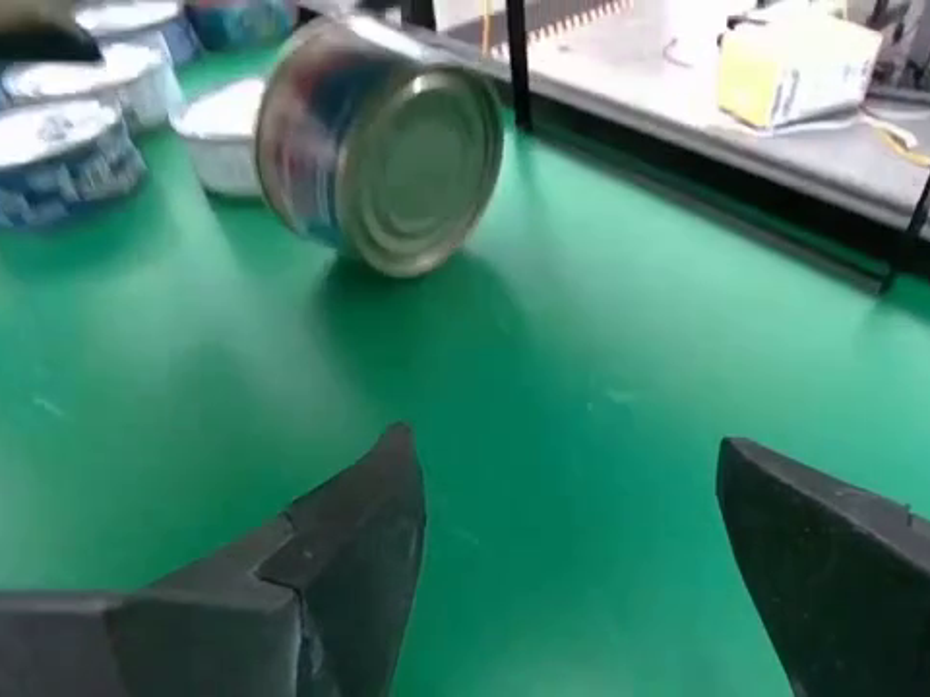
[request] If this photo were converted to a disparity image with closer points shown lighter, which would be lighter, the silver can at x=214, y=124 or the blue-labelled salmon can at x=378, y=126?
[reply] The blue-labelled salmon can
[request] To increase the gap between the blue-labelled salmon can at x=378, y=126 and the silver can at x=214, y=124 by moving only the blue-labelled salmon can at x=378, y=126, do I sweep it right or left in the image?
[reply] Right
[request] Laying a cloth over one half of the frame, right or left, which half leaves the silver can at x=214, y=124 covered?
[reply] Left
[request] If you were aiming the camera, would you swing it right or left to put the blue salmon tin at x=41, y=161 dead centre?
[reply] Left
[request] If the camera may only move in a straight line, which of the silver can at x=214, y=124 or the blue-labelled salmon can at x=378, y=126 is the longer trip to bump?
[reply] The silver can
